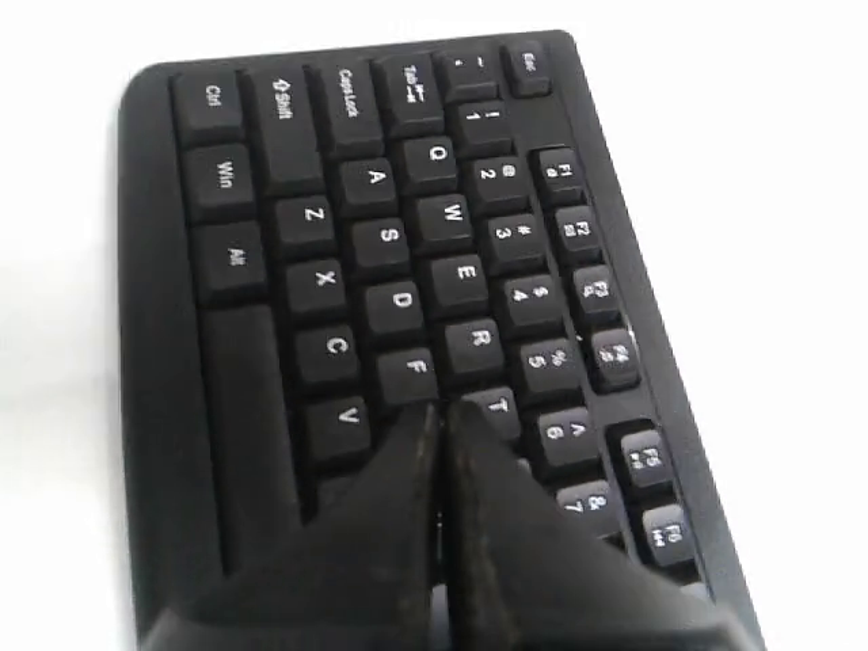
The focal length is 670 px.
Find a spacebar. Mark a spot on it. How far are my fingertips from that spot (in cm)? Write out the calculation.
Where the fingertips would meet: pixel (442, 486), depth ≈ 12.0 cm
Spacebar: pixel (258, 494), depth ≈ 15.6 cm
Ahead = object depth - fingertip depth = 15.6 - 12.0 = 3.6 cm
Right of the fingertips ≈ -4.2 cm
Down from the fingertips ≈ 1.2 cm
Straight-line distance = √(ahead² + right² + down²) = √(3.6² + (-4.2)² + 1.2²) = 5.7 cm
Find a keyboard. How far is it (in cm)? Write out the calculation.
Pixel: (366, 231)
Edges: (123, 369), (664, 333)
Size in pixels = √((664 - 123)² + (369 - 333)²) = 542 px
Physical size ≈ 14.3 cm
Depth = focal length × physical size / size in pixels = 670 × 14.3 / 542 = 17.7 cm
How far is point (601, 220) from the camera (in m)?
0.196
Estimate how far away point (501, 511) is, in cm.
7.8
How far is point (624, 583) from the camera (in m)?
0.061
